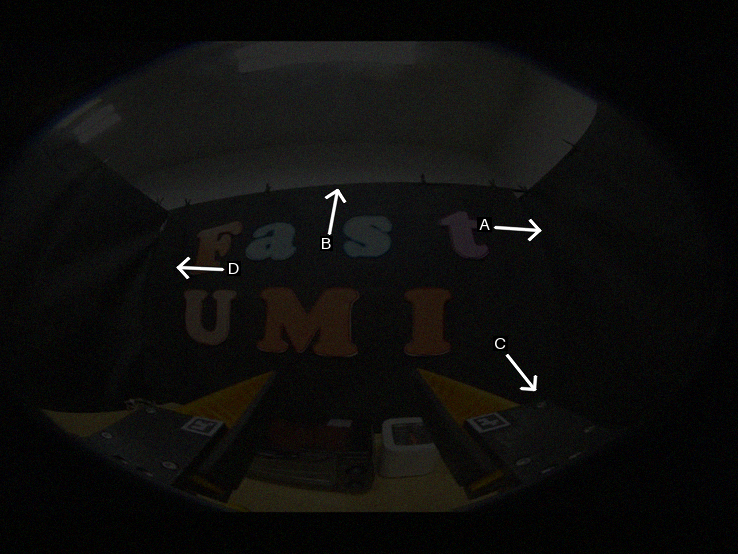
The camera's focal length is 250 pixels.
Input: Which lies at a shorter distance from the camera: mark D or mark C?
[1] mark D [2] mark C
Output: [2]
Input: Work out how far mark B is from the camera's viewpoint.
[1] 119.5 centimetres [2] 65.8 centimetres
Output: [1]
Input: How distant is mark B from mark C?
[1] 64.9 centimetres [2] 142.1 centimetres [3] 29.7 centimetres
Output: [2]
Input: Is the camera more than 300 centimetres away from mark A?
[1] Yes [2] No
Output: [2]
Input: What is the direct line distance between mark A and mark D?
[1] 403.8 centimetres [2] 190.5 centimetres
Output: [2]
